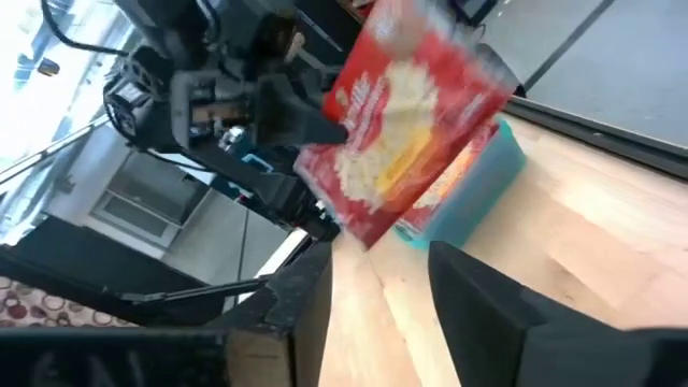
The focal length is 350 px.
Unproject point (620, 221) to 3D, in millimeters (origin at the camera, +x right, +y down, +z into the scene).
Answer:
(243, 23, 303)

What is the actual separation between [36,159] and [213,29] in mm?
4706

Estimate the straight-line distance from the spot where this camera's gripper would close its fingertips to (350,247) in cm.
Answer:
52.7

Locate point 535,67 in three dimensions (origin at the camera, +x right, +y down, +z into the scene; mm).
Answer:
(990, -665, 1788)

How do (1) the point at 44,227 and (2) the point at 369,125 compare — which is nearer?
(2) the point at 369,125

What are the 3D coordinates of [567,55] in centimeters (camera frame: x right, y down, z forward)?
(106.6, -67.2, 165.1)

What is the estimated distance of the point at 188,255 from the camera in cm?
479.9

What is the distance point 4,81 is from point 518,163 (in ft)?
14.66

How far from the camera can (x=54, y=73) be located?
3.55 m

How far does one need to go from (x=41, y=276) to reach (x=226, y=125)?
59.6cm

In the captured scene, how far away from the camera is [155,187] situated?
4530 millimetres

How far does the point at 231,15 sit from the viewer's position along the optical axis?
0.904ft

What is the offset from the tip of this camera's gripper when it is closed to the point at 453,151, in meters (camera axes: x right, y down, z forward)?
(0.052, -0.044, 0.093)

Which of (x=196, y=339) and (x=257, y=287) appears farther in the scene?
(x=257, y=287)

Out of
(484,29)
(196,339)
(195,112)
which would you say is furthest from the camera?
(484,29)

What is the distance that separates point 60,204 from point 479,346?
5.44m

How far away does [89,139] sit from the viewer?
13.666 ft

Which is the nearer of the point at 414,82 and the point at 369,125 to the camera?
the point at 414,82

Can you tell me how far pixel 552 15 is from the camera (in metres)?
1.92

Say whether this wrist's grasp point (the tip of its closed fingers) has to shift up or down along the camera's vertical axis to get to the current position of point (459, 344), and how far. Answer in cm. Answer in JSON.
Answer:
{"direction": "down", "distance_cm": 1.7}

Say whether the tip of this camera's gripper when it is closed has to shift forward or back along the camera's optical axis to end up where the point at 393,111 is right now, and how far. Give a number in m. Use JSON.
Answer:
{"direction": "forward", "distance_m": 0.110}

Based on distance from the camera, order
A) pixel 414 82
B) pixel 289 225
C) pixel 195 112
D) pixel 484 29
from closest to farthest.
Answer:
pixel 414 82 < pixel 195 112 < pixel 289 225 < pixel 484 29

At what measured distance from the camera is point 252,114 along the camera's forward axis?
26.6cm

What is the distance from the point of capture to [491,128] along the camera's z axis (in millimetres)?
405

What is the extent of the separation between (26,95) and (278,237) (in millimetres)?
2932

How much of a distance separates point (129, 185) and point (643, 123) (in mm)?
4989

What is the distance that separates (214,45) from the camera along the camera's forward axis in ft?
0.98
